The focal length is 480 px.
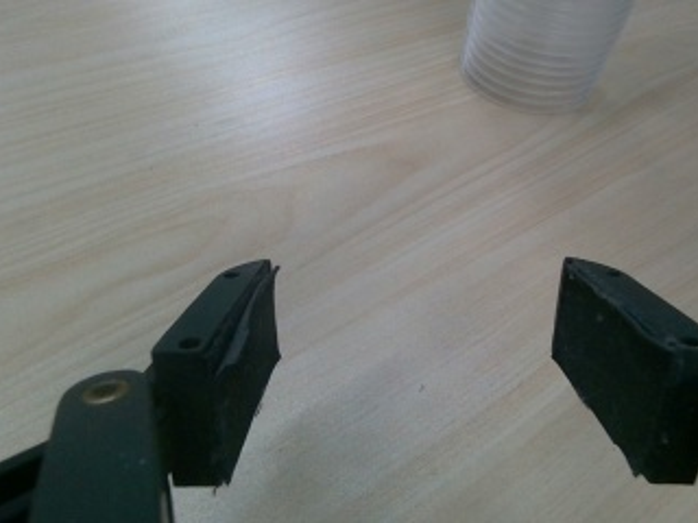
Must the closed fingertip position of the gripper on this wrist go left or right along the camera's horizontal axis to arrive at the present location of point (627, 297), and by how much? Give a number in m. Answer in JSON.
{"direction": "right", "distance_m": 0.033}

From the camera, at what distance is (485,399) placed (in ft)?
0.47

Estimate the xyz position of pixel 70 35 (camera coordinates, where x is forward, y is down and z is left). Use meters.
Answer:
(0.243, -0.113, 0.139)

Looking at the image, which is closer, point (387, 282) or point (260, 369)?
point (260, 369)

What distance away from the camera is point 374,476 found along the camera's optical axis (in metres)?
0.13

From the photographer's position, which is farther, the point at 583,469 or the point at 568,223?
the point at 568,223

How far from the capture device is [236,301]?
8.2cm

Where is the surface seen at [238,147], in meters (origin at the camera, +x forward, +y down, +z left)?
(0.202, -0.048, 0.046)

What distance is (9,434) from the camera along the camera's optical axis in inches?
5.23

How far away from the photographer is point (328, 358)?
149 mm

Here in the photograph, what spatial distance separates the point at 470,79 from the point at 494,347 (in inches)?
5.66

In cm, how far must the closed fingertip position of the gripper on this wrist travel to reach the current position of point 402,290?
5.2

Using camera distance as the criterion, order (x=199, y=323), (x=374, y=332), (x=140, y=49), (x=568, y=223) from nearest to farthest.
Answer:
1. (x=199, y=323)
2. (x=374, y=332)
3. (x=568, y=223)
4. (x=140, y=49)

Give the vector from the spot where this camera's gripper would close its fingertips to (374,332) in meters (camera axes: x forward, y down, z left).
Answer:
(0.042, 0.016, 0.007)

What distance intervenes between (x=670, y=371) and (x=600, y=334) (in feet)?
0.06

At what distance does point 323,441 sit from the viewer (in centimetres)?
13.5

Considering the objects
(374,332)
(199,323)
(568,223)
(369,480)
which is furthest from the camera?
(568,223)

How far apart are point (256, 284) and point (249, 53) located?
0.19 m

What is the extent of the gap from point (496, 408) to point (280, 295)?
7.8 cm

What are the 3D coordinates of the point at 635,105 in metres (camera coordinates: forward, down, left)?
(0.234, -0.080, -0.147)

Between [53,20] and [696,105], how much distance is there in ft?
1.10

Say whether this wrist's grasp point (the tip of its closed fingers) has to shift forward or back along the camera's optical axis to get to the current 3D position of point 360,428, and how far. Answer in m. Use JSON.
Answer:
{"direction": "forward", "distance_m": 0.024}

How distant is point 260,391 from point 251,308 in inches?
0.69

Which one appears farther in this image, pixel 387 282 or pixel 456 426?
pixel 387 282

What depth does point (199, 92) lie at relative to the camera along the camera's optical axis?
8.73 inches

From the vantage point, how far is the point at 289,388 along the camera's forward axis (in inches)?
5.63

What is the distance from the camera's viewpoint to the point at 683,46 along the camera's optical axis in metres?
0.27
